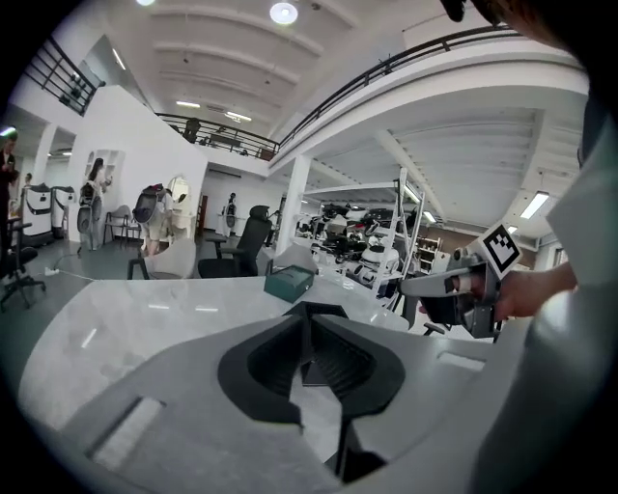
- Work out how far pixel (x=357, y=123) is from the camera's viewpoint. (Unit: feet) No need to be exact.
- 5 feet
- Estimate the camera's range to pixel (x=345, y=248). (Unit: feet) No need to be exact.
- 6 feet
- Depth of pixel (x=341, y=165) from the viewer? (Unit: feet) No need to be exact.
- 11 feet
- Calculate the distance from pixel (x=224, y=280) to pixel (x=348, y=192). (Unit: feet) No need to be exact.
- 6 feet
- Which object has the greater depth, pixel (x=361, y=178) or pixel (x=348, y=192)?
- pixel (x=361, y=178)
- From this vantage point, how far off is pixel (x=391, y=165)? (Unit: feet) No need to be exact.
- 9 feet
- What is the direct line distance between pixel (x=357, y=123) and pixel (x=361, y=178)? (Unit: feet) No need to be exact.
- 9 feet
